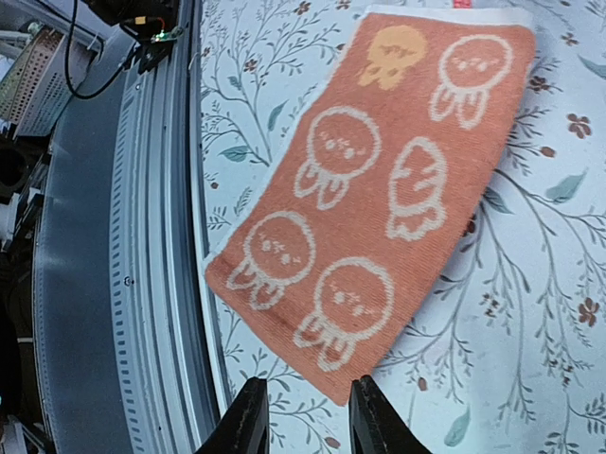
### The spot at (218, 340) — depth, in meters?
0.239 m

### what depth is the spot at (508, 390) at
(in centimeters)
13.1 cm

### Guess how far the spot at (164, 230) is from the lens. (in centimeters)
29.2 cm

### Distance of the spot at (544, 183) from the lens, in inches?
5.6 in

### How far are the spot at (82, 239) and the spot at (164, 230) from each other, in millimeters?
215 mm

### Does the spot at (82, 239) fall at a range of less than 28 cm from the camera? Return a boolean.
False

